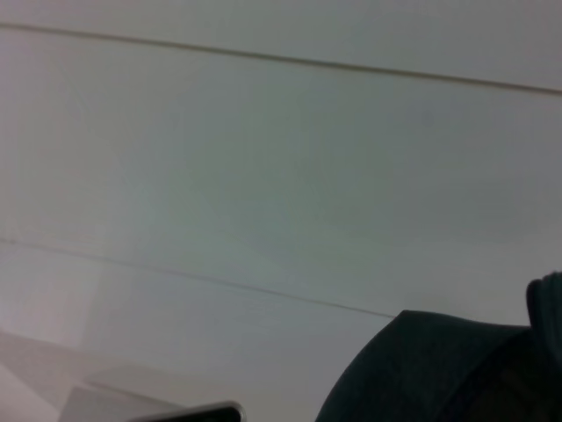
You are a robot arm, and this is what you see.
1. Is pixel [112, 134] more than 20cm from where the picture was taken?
yes
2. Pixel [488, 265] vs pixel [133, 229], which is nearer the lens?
Pixel [488, 265] is in front.
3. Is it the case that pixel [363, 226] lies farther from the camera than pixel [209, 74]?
yes
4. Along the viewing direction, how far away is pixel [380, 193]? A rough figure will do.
Approximately 44cm.
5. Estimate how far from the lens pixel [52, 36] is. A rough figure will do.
About 39cm from the camera.
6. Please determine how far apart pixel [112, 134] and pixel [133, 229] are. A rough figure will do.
Looks like 15cm.
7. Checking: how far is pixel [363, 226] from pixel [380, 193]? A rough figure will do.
Approximately 5cm.
